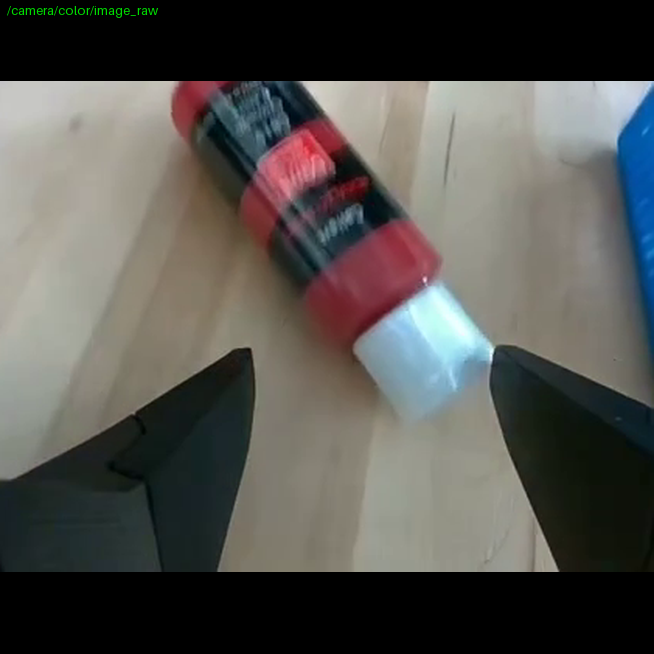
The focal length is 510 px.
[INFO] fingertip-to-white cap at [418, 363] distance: 8 millimetres
